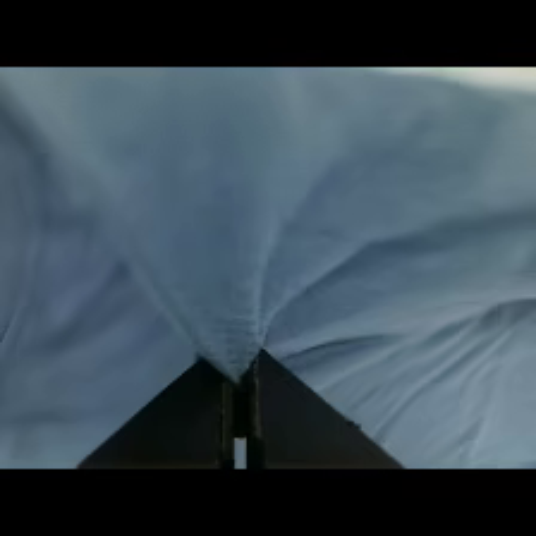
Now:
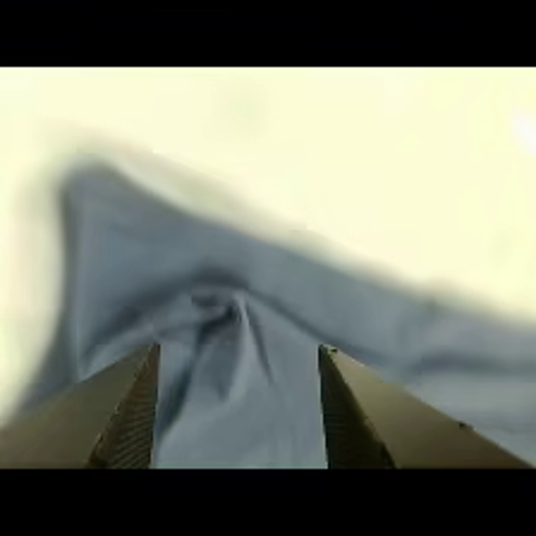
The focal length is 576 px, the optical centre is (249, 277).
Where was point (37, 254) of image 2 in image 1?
out of view
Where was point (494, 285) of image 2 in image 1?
out of view
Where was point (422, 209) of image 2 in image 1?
out of view
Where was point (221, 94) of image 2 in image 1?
out of view
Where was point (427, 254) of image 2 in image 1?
out of view
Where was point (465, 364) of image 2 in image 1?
out of view
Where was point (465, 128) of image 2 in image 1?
out of view
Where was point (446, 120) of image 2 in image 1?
out of view
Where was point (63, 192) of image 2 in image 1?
out of view
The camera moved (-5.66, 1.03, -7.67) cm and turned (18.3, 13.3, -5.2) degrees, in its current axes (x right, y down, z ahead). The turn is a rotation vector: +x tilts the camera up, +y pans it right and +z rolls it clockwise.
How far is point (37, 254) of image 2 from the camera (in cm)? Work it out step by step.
Same point in image 1: out of view, so can't triangulate
Depth ≈ 25.8 cm
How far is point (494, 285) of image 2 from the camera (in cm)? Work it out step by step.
Same point in image 1: out of view, so can't triangulate
Depth ≈ 50.4 cm
